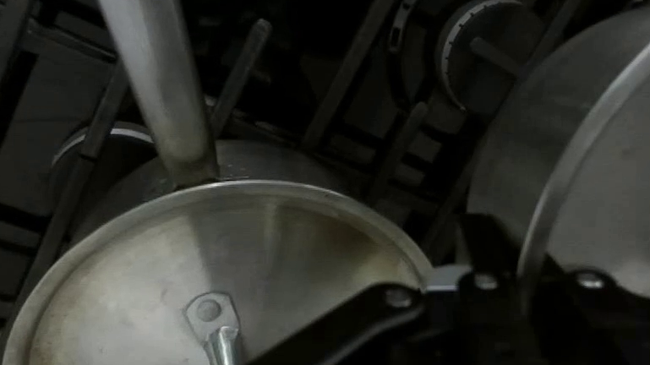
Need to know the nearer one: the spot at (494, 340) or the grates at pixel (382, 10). spot at (494, 340)
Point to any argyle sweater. argyle sweater not found
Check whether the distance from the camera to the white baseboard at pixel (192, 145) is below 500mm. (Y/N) can't see any white baseboard
